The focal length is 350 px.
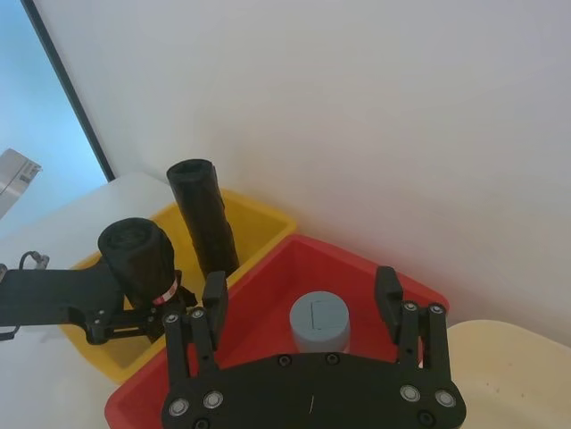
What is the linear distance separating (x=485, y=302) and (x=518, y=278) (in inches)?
1.95

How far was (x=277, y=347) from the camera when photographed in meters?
0.367

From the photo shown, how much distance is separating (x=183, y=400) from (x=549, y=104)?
259mm

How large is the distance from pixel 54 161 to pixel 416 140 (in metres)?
0.867

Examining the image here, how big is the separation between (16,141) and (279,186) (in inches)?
27.84

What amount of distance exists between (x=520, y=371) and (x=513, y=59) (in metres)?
0.233

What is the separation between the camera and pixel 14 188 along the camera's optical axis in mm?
225

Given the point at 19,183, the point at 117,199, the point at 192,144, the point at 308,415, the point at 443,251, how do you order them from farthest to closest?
the point at 117,199, the point at 192,144, the point at 443,251, the point at 19,183, the point at 308,415

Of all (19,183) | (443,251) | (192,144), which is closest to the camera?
(19,183)

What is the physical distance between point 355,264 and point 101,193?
1.734 ft

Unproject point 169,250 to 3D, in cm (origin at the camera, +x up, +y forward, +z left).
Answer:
(-3.1, 29.4, 9.9)

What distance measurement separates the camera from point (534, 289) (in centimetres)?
28.6

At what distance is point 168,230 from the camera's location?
1.539ft

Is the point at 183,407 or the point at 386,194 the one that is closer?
the point at 183,407

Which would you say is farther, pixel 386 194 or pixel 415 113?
pixel 386 194

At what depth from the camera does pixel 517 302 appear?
1.003ft

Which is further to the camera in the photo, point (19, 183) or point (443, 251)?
point (443, 251)

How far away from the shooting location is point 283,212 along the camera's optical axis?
0.480 metres

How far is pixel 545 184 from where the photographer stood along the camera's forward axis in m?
0.243

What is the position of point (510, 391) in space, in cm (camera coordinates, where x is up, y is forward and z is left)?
(-14.9, 29.1, -18.7)

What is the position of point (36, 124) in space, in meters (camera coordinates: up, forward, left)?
(0.203, 0.788, 0.570)

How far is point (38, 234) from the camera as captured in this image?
0.587 meters

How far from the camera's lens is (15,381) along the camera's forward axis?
0.367m
